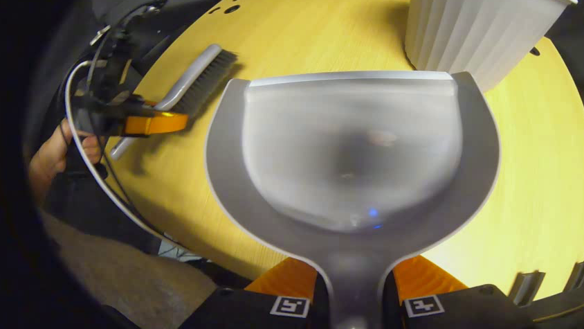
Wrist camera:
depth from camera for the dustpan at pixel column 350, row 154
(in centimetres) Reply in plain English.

I'd estimate 16.6 cm.

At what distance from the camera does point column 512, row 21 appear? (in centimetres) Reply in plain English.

That's 8.2 cm.

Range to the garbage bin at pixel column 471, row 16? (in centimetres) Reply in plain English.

I'd say 11.4 cm.

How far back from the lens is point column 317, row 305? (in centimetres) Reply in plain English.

It's about 7.7 cm away.

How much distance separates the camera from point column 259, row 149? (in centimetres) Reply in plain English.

It's about 18.7 cm away.

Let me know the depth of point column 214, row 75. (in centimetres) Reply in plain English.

Depth: 32.3 cm.

